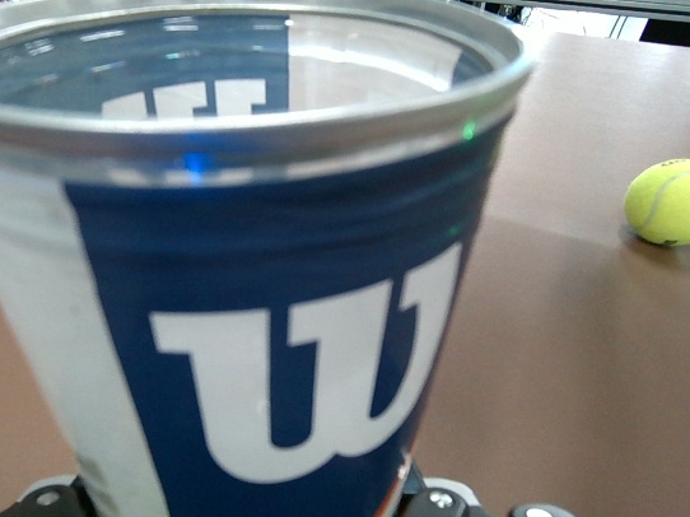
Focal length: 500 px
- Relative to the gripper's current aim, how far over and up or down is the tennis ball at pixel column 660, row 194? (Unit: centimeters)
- Right by 28.3 cm, up by 10.4 cm.
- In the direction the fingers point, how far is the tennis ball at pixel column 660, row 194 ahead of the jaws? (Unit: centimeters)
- Around 20.6 cm.
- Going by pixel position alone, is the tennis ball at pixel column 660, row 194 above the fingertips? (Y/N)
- Y.
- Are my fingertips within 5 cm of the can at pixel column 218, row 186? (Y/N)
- N.
